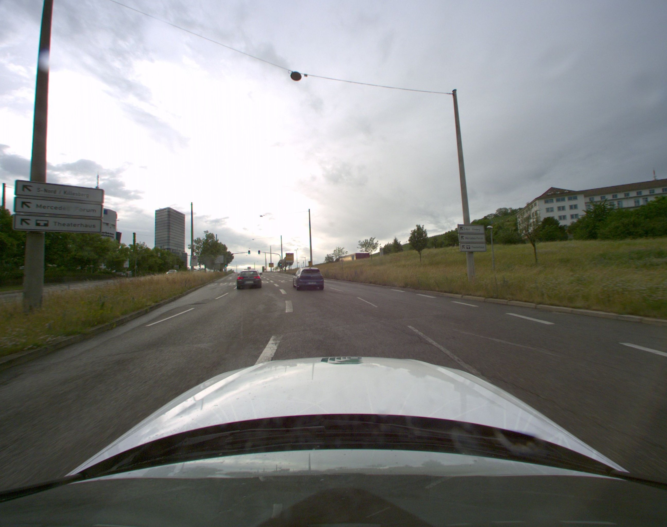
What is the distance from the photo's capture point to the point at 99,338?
5.93m

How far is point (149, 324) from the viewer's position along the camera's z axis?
7335 millimetres

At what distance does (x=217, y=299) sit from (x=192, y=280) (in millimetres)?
11680

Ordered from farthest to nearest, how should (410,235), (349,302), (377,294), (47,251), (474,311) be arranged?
(47,251) > (410,235) > (377,294) > (349,302) > (474,311)

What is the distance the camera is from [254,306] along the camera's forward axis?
983 centimetres

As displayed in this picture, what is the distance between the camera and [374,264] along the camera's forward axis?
4426 centimetres

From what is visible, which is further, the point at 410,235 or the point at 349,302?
the point at 410,235

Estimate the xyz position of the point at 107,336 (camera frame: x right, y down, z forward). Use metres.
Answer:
(-5.68, 1.81, 6.13)

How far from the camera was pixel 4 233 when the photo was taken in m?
28.1

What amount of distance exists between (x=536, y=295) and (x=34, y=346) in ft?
46.3

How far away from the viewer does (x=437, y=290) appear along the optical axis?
13.7 metres

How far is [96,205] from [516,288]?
16.9 m

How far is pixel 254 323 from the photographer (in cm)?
685

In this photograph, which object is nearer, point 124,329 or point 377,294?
point 124,329

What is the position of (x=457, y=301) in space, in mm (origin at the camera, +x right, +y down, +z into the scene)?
(4880, 1617, 10246)

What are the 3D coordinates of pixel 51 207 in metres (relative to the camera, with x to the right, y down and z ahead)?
(-9.14, -1.73, 7.96)

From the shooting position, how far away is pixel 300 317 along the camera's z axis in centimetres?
731

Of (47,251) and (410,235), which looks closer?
(410,235)

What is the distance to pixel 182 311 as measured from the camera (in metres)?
9.56

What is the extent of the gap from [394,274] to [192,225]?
3405cm

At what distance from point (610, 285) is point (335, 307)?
9490 mm

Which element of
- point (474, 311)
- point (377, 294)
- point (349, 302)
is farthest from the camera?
point (377, 294)

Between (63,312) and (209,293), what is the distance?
31.5ft
